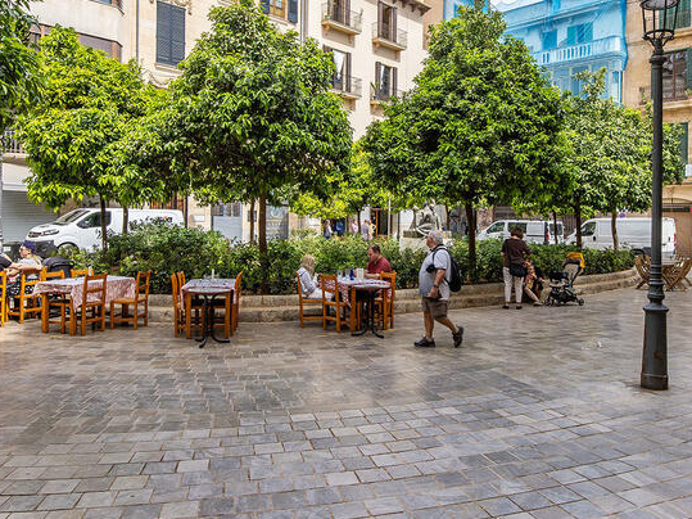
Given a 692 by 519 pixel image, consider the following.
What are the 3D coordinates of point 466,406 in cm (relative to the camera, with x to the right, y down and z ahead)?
(119, 142, 597)

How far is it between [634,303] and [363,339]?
7.73 meters

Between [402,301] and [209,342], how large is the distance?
13.5 ft

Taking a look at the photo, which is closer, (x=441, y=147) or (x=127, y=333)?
(x=127, y=333)

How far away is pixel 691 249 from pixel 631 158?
1306 centimetres

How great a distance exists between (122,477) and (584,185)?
14842 mm

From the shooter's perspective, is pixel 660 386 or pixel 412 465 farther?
pixel 660 386

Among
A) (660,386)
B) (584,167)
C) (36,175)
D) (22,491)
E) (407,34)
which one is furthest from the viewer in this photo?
(407,34)

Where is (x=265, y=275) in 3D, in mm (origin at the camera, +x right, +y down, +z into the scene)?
(-1457, 261, 11013)

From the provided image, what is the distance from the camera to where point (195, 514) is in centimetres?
387

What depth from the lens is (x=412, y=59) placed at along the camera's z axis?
36.0m

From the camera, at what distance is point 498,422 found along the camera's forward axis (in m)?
5.54

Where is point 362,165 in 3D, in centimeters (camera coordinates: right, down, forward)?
(36, -199, 1232)

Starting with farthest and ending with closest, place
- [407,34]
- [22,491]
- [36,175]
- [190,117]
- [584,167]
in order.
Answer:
1. [407,34]
2. [584,167]
3. [36,175]
4. [190,117]
5. [22,491]

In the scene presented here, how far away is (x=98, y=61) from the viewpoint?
1474cm

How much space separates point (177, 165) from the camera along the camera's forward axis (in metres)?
9.95

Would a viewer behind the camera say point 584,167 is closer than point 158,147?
No

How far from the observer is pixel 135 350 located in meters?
8.36

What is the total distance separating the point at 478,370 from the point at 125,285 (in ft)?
19.0

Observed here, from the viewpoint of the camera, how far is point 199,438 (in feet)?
16.7

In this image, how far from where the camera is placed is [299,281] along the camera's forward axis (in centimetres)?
1021

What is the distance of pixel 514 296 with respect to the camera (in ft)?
42.0

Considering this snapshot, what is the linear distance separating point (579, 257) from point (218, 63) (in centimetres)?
890
